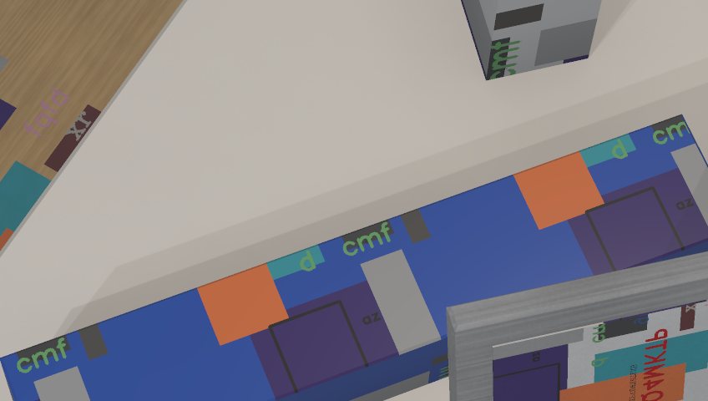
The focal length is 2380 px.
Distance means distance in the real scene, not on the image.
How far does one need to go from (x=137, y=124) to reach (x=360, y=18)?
3.34 inches

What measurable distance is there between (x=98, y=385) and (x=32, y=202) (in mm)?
1124

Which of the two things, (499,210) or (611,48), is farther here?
(611,48)

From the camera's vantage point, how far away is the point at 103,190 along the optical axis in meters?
0.780

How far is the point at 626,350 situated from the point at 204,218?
234 millimetres

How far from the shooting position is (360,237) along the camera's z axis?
0.734 metres

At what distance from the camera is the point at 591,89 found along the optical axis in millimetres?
800

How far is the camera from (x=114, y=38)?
1.882m

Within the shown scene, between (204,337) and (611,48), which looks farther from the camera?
(611,48)

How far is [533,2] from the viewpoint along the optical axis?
757 millimetres

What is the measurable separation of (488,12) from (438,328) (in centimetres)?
11.2

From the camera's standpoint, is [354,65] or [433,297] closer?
[433,297]

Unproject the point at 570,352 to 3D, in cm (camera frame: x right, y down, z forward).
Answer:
(5.2, 3.7, 57.1)

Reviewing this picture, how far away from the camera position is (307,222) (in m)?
0.777

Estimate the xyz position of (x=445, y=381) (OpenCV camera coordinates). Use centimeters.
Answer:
(2.9, 5.7, 75.5)

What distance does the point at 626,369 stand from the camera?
22.88 inches

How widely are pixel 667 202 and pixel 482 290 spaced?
66mm

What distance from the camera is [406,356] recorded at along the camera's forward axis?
72.2 cm

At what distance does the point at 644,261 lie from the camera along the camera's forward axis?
0.732m

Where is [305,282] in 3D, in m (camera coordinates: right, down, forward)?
(-0.015, 0.025, 0.727)

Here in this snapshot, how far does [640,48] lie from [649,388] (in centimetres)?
24.0
